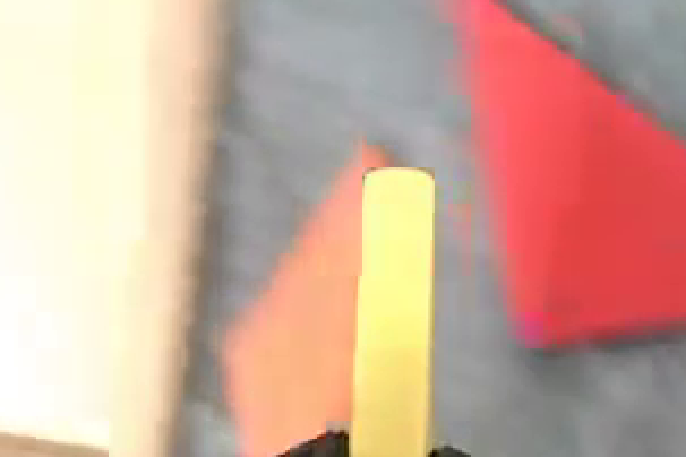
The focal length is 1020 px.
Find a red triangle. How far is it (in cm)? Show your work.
Location: (628, 211)
Edge pixels: (510, 316), (658, 122)
Span in pixels = √((658 - 510)² + (316 - 122)²) = 244 px
Actual span ≈ 4.8 cm
Depth = focal length × actual span / span in pixels = 1020 × 4.8 / 244 = 20.1 cm
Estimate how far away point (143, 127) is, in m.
0.192
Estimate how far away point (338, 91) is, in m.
0.200
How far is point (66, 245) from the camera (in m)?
0.198
